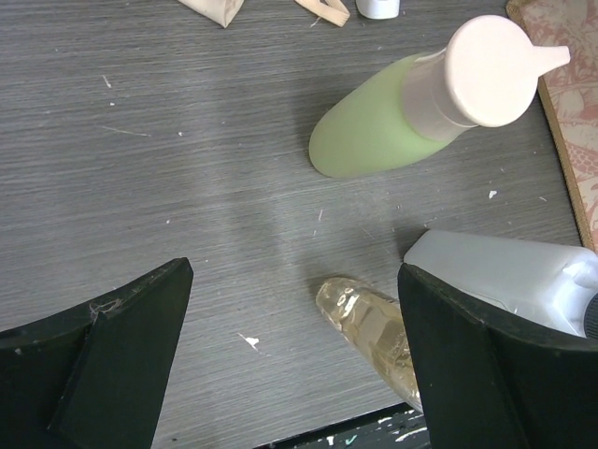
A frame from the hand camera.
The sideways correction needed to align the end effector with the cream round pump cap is 8.8cm to the right.
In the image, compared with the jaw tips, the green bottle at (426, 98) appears higher.
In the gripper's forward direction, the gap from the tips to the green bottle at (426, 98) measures 7.5cm.
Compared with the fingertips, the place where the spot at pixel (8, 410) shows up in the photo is lower.
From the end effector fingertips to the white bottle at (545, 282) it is 15.4cm.
